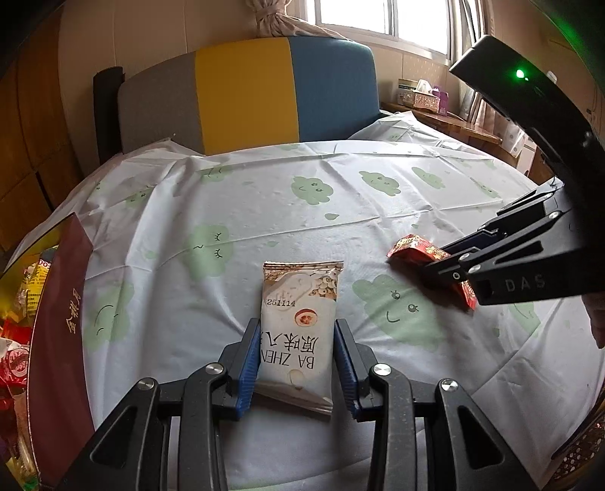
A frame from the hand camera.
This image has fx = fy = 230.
the white snack packet aperture needed	35mm
the pale blue tablecloth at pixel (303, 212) z distance from camera	212mm
depth at the white snack packet	106mm
